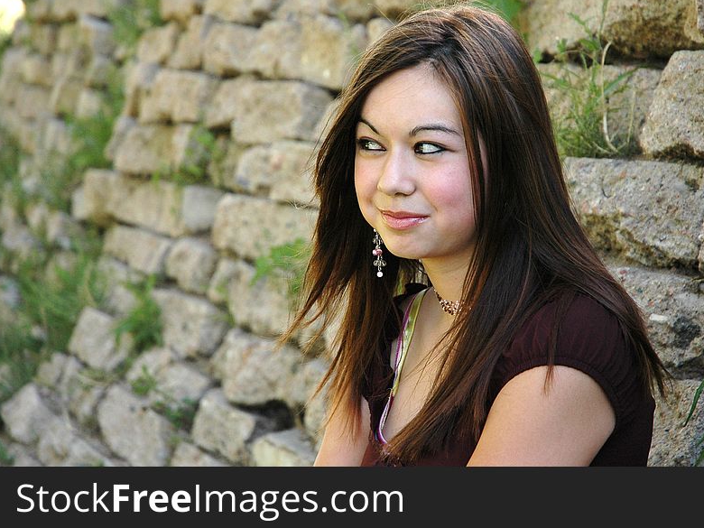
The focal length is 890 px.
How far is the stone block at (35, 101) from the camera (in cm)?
632.4
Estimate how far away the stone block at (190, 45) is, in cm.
482.4
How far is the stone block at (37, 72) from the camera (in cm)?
639.8
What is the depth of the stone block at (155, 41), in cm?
516.8
